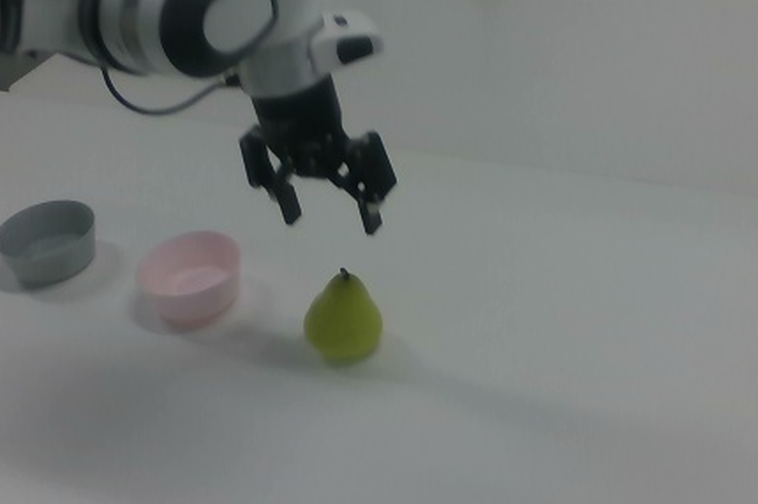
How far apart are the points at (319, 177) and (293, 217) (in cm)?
8.0
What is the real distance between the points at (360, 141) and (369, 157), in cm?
1.7
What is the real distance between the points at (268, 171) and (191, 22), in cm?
27.6
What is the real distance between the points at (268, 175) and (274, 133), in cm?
10.3
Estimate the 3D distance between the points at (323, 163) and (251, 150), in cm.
8.2
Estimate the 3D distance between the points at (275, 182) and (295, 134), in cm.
9.5
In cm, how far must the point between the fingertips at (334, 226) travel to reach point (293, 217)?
4.4
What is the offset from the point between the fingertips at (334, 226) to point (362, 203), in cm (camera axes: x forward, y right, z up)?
-5.7, 2.6, 2.2
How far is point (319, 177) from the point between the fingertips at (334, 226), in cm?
6.8
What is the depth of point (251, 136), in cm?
100.5
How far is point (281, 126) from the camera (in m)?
0.931
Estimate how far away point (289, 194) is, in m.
1.040
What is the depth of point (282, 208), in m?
1.036
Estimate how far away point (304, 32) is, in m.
0.886
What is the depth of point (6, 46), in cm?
80.8
